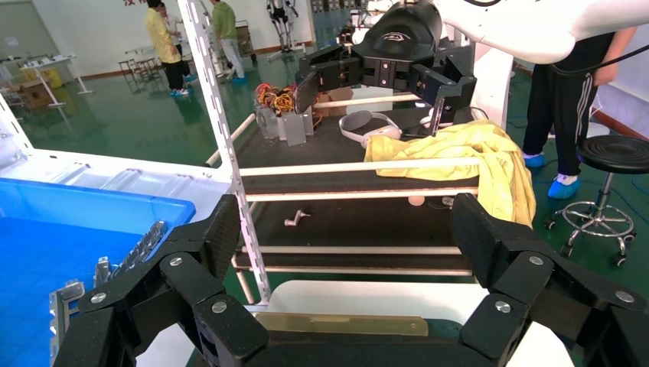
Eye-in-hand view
Q1. Less than 60 centimetres between the lens and the yellow cloth?
A1. No

